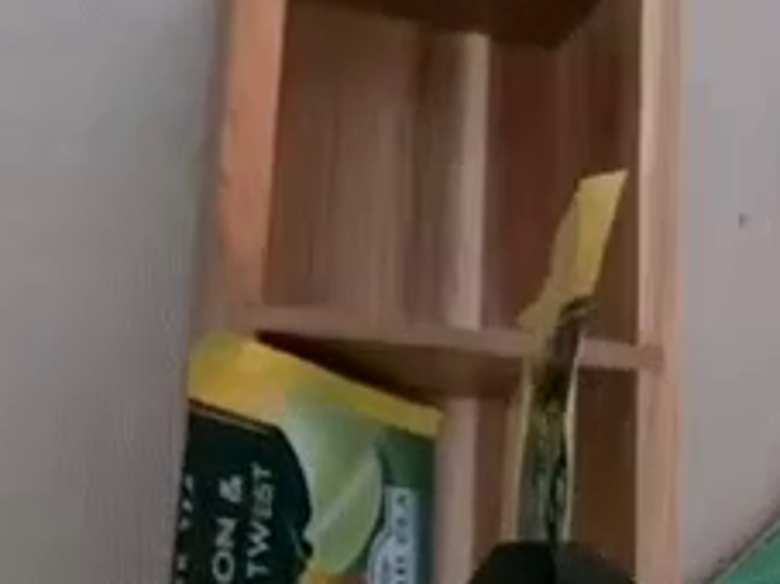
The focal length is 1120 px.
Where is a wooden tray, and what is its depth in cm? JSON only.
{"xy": [448, 70], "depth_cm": 22.9}
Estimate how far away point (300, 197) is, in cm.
21.5
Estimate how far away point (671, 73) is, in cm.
19.8
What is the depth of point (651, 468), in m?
0.186
